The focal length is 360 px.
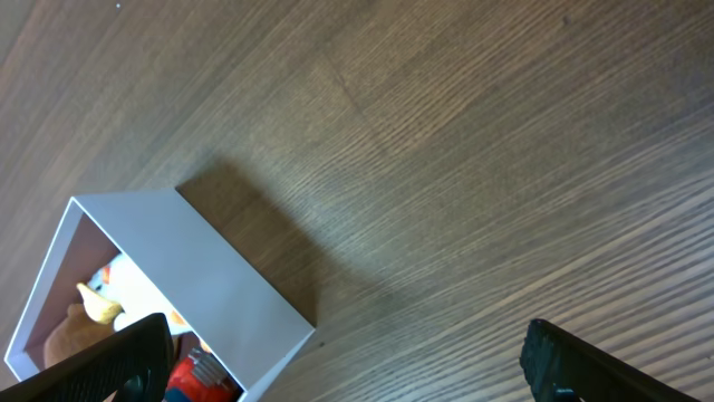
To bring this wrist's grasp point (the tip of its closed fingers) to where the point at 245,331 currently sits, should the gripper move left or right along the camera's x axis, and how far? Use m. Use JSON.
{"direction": "left", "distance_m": 0.077}

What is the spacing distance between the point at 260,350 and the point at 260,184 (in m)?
0.130

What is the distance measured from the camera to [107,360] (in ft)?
0.225

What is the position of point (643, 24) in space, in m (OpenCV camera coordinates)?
(0.167, -0.101, 0.206)

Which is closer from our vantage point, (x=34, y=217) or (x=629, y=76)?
(x=629, y=76)

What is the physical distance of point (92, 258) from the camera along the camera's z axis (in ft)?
1.006

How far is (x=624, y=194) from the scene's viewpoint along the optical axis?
0.715 feet

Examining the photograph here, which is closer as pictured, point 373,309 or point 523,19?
point 523,19

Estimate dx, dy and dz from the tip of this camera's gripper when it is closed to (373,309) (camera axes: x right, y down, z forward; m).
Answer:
(0.015, 0.051, 0.189)

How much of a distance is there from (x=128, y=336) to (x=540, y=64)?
25.1 centimetres

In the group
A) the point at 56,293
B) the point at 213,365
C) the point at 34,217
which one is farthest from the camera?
the point at 34,217

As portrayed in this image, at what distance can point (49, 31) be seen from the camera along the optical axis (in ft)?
1.242

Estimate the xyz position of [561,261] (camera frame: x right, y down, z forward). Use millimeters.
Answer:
(135, 40, 234)

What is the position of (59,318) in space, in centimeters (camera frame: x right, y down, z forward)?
(-27.2, 11.0, 33.2)

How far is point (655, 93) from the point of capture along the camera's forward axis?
0.681 feet

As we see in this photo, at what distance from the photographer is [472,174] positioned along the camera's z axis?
9.74 inches

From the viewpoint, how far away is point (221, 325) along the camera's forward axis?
0.820ft

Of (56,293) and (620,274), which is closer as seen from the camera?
(620,274)

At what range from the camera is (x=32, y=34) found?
38.8 cm

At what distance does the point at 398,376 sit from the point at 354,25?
269 millimetres

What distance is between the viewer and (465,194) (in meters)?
0.250

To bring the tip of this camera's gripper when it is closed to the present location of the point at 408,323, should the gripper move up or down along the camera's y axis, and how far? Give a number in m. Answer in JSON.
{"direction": "down", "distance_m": 0.059}

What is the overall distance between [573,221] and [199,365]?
0.287 metres

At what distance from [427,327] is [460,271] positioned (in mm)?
50

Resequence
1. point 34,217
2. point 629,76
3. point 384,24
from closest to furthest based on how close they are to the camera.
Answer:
point 629,76 → point 384,24 → point 34,217

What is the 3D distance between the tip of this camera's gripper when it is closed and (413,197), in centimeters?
17.8

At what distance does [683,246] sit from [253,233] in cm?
29.9
